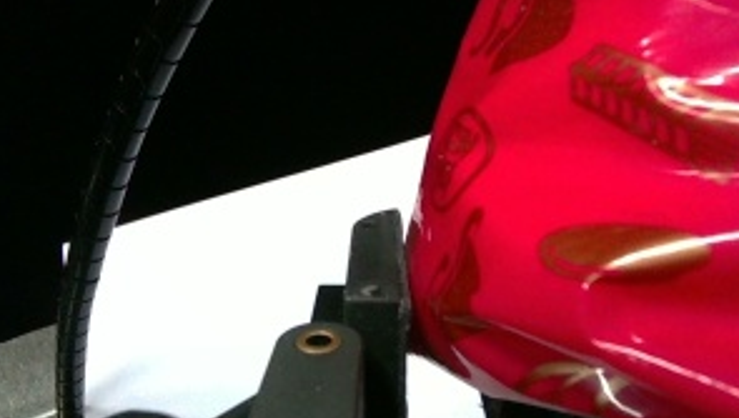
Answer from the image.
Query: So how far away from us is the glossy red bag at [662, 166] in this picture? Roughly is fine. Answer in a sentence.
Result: Its depth is about 5 centimetres.
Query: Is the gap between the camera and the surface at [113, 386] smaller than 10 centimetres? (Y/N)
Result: N
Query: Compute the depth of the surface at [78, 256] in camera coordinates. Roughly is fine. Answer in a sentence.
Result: The surface at [78, 256] sits about 20 centimetres away.
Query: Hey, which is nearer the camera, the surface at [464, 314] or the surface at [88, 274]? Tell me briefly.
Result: The surface at [464, 314], I think.
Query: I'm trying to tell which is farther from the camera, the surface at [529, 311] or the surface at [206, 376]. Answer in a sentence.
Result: The surface at [206, 376] sits farther back.
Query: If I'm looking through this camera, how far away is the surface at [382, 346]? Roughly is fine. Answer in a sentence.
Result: The surface at [382, 346] sits about 8 centimetres away.
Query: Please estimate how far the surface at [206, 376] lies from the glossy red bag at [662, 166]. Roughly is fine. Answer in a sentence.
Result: The distance is about 25 centimetres.
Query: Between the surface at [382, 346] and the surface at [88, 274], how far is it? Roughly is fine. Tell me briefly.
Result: Straight line: 16 centimetres.
